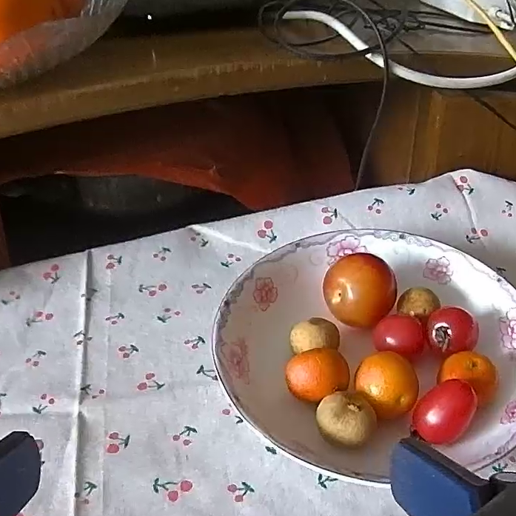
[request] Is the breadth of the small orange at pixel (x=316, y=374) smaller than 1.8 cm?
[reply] no
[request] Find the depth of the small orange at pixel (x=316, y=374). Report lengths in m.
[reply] 0.267 m
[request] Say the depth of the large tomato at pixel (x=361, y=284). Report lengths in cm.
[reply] 30.1 cm
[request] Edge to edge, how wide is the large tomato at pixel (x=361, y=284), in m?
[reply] 0.043 m
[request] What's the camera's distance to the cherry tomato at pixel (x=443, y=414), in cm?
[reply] 24.3 cm
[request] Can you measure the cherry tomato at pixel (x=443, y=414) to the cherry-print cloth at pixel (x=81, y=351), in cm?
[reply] 21.2 cm
